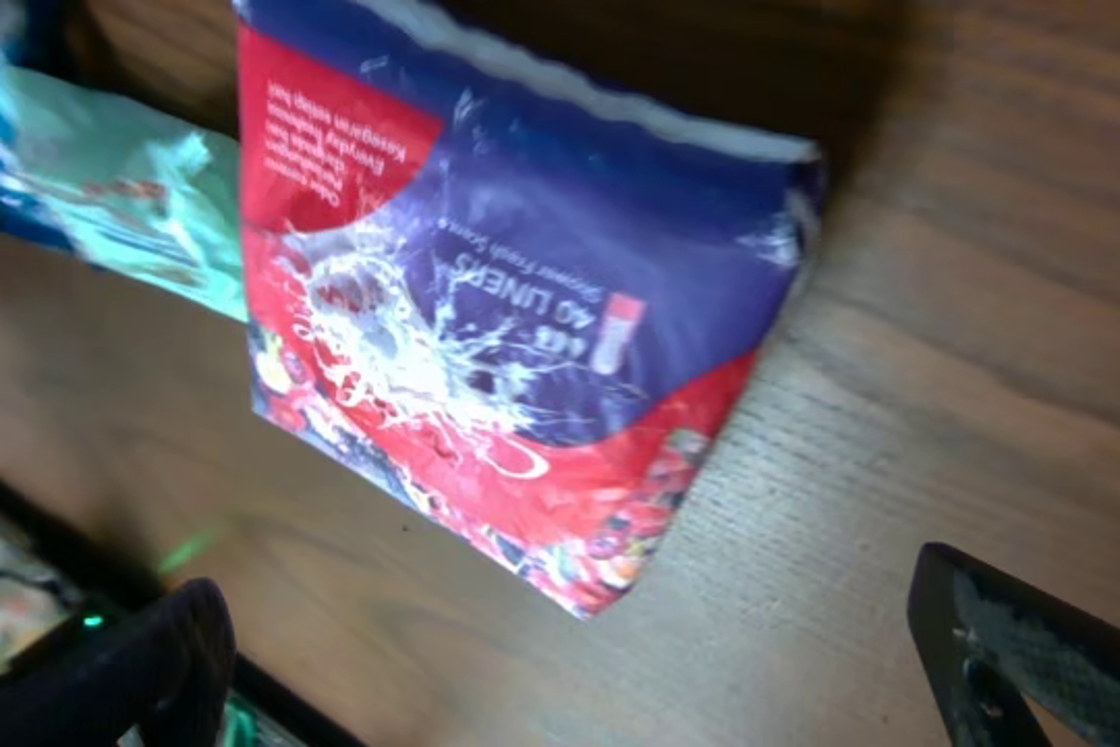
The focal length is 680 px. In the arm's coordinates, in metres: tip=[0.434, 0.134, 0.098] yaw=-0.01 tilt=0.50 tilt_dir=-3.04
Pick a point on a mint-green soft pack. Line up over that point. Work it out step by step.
Mint-green soft pack: at (129, 173)
Going straight down, the gripper lands at: (679, 431)
Gap right in the image ≈ -0.200 m
Gap up in the image ≈ 0.029 m
Image right, in the arm's axes = (cos(yaw), sin(yaw)) = (cos(-0.01), sin(-0.01)) = (1.000, -0.010)
Image up, in the arm's axes = (-sin(yaw), cos(yaw)) = (0.010, 1.000)
Move = gap right · image right + gap up · image up = -0.200 · (1.000, -0.010) + 0.029 · (0.010, 1.000) = (-0.200, 0.031) m
Goal = tip + move = (0.434, 0.134) + (-0.200, 0.031) = (0.234, 0.165) m
Length of the move = √((-0.200)² + 0.031²) = 0.202 m
Already lined up (within 0.02 m)? 0.202 ≥ 0.02, so no
